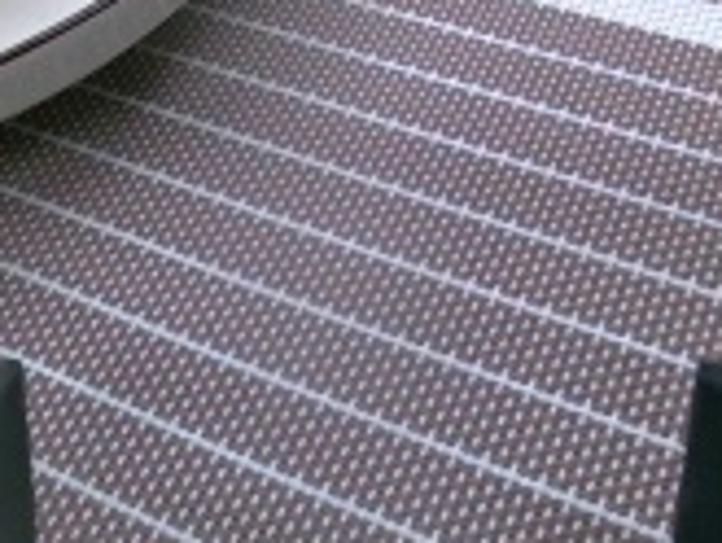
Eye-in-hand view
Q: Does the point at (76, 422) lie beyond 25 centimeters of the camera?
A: nope
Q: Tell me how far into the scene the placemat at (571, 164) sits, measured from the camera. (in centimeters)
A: about 15.4 centimeters
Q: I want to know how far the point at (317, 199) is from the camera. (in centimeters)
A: about 15.1 centimeters
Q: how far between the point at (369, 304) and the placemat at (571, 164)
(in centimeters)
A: about 4.1 centimeters
